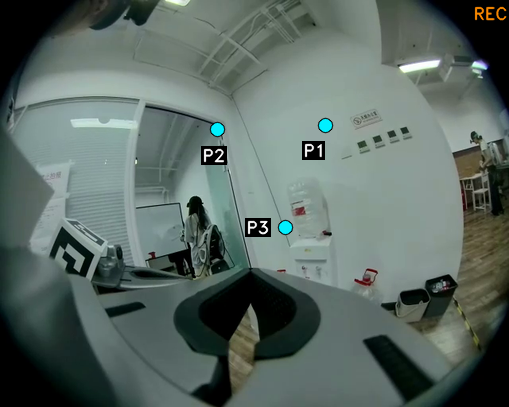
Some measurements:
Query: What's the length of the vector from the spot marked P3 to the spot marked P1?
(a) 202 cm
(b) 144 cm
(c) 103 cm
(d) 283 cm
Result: (c)
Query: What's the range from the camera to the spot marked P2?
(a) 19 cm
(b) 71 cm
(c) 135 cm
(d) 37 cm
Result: (c)
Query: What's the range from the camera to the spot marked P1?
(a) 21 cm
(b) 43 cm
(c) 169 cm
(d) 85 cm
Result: (d)
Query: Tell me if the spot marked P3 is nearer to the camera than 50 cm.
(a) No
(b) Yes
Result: (a)
